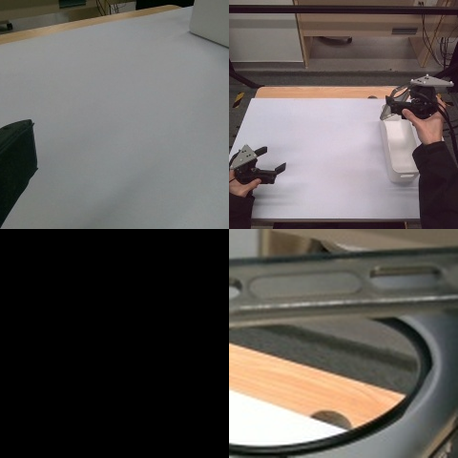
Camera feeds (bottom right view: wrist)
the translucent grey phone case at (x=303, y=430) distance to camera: 41.1 cm
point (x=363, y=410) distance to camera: 46.1 cm
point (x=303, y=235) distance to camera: 147.8 cm
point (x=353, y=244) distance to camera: 144.9 cm
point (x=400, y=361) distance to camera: 154.7 cm
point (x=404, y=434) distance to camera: 8.1 cm
